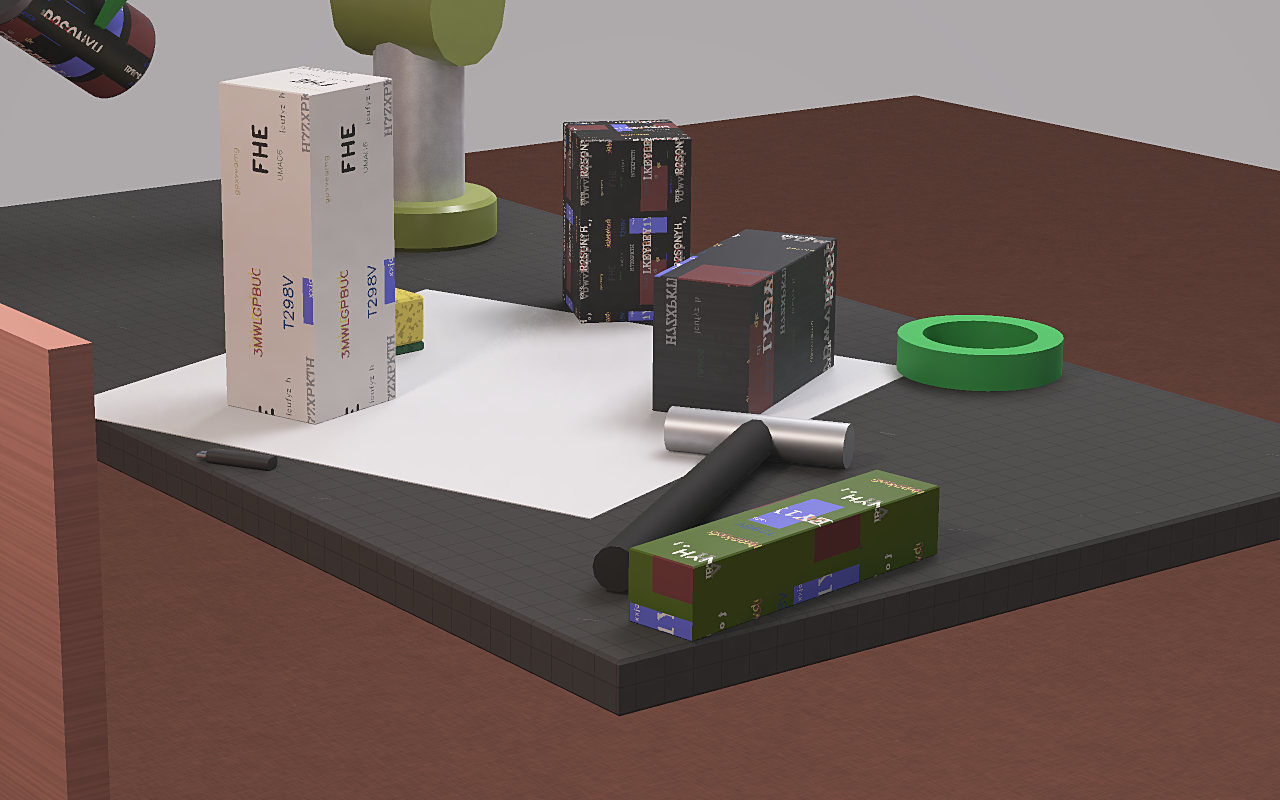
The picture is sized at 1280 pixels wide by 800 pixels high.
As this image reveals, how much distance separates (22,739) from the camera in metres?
1.330

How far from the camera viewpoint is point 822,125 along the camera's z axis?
782.4 cm

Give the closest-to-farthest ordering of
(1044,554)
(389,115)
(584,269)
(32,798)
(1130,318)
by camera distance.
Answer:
(32,798)
(1044,554)
(389,115)
(584,269)
(1130,318)

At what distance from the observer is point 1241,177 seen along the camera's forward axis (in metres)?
7.212

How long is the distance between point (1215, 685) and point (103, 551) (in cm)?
159.9

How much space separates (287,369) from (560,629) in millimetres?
420

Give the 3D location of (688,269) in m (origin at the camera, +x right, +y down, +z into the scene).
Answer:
(0.030, -0.082, 1.917)

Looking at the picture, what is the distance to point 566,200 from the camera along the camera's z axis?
217.7 centimetres

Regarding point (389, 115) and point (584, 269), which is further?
point (584, 269)

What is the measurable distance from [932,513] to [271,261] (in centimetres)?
47.2

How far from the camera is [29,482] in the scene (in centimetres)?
128.4

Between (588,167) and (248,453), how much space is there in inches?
16.35

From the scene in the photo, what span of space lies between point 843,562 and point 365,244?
0.447 meters

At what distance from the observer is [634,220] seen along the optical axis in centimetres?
212.9

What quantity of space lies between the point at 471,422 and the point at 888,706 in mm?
2045

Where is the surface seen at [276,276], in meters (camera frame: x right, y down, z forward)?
(-0.222, -0.076, 1.877)

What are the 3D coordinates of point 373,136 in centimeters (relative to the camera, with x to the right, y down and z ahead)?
(-16.4, -16.2, 188.5)

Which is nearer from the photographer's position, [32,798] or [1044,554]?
[32,798]

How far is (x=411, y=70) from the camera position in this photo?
2342mm

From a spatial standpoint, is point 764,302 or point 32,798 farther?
point 764,302

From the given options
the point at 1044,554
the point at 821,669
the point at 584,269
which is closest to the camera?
the point at 1044,554

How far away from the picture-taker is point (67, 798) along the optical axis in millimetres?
1302

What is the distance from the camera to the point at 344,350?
6.220 ft
